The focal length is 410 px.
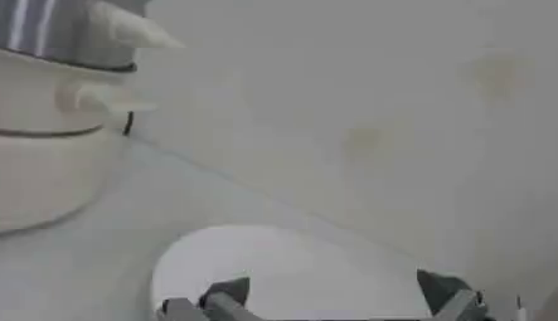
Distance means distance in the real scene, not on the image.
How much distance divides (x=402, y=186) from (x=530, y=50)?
280 millimetres

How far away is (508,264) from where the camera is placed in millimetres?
642

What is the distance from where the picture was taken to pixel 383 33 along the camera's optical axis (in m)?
0.617

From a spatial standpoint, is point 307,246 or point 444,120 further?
point 444,120

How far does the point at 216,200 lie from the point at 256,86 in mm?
197

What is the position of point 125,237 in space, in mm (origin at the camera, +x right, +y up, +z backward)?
(-148, -75, -408)

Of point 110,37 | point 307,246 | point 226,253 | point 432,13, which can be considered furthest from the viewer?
point 432,13

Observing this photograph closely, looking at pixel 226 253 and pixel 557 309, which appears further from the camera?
pixel 557 309

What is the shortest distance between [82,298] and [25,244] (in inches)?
3.13

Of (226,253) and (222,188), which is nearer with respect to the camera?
(226,253)

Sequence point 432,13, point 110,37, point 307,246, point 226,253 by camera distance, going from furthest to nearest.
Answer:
point 432,13, point 307,246, point 226,253, point 110,37

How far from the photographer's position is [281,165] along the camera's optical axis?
2.198 feet

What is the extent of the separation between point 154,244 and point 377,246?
36.8 centimetres

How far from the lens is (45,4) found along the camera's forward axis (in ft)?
0.951

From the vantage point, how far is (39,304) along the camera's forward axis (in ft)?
0.953

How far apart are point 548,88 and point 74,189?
0.644 m

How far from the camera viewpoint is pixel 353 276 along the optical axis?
0.489 meters

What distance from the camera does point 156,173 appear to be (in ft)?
1.948

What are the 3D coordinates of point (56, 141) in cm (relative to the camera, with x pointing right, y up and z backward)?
(-17.4, 1.4, -33.9)

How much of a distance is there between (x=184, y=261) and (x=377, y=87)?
1.341 ft

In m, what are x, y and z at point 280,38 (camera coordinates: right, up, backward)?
(0.004, 0.185, -0.641)

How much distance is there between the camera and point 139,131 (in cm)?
69.4

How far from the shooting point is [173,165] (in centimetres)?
65.2
